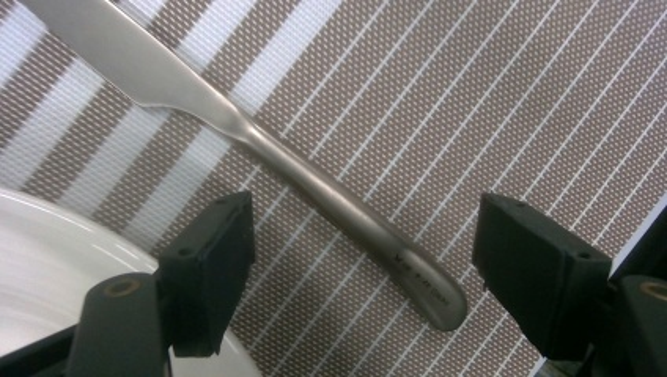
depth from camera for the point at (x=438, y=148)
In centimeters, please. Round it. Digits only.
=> 13
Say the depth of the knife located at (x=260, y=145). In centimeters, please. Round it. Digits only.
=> 12
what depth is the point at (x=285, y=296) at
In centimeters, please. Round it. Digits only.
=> 13
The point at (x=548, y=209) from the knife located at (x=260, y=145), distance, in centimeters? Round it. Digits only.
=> 12
